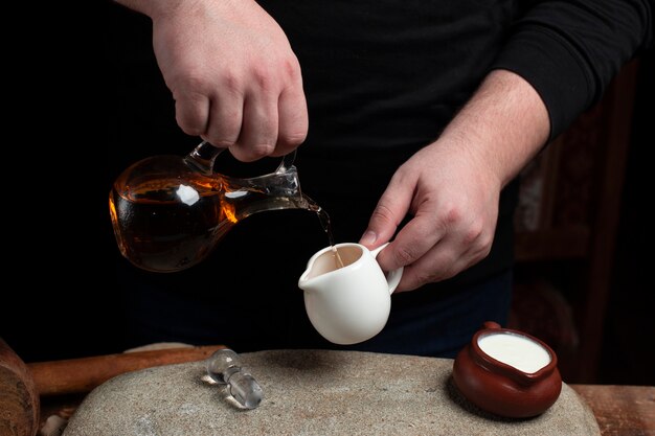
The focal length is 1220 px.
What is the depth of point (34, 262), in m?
1.27
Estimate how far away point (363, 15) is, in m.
1.00
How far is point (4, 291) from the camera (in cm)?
126.8
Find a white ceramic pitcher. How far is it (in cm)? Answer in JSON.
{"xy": [347, 293], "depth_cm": 87.2}
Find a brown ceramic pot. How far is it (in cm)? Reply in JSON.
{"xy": [505, 380], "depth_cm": 88.4}
